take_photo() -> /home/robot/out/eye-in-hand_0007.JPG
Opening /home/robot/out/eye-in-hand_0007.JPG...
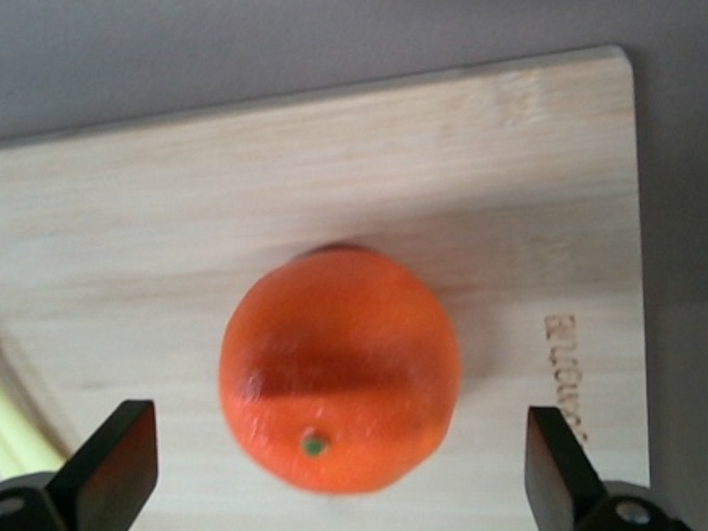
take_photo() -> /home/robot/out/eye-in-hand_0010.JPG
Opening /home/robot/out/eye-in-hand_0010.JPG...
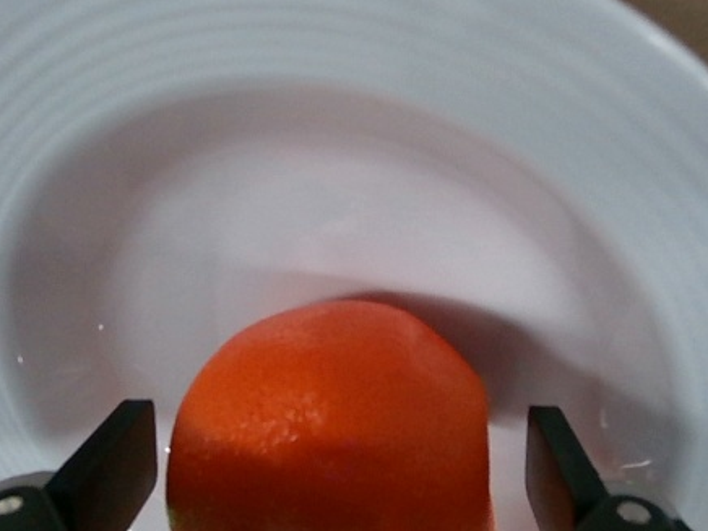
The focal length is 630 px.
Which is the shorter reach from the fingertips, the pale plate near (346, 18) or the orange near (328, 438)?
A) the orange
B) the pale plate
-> A
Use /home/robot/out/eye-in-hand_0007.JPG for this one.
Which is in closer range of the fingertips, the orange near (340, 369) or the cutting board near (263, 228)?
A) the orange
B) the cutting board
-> A
